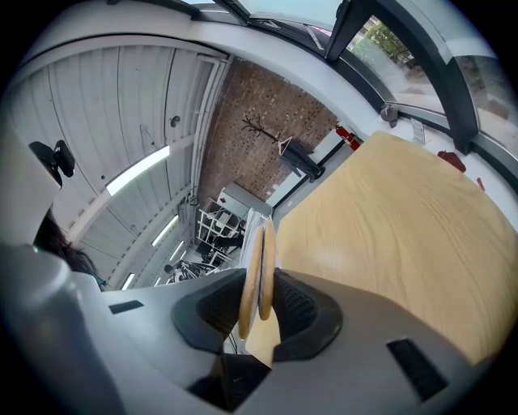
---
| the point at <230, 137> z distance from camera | 251 centimeters |
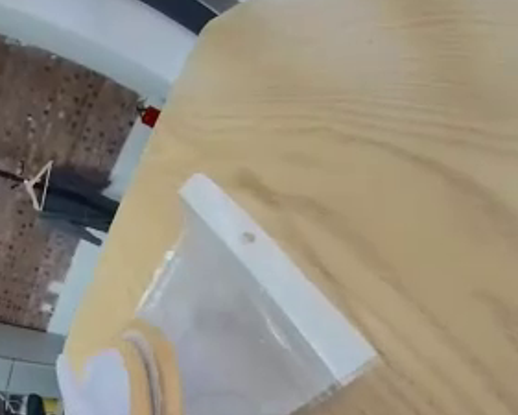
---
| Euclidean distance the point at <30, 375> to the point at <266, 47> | 315 centimeters |
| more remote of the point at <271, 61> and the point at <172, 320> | the point at <271, 61> |
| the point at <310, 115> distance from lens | 17 centimeters |
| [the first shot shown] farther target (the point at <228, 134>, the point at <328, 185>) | the point at <228, 134> |
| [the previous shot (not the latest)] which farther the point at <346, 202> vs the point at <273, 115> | the point at <273, 115> |
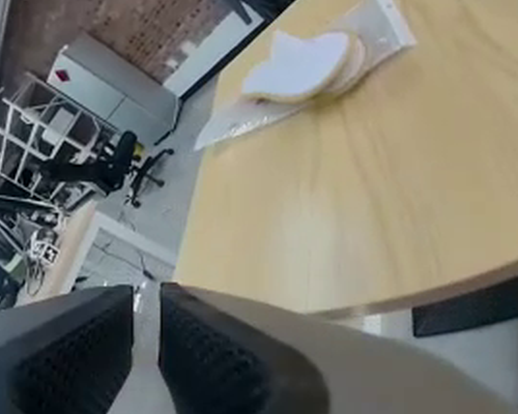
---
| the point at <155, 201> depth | 252 centimeters |
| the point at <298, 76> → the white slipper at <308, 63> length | 2 centimeters |
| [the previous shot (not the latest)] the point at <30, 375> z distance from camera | 174 centimeters |
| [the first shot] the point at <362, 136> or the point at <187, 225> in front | the point at <362, 136> |
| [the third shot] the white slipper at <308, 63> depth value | 32 centimeters |
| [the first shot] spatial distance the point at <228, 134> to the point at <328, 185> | 278 centimeters |
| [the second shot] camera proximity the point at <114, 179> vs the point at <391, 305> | the point at <391, 305> |
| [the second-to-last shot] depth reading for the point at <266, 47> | 24 centimeters |
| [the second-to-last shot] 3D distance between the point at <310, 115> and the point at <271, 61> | 8 centimeters |
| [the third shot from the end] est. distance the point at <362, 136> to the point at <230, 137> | 251 centimeters |
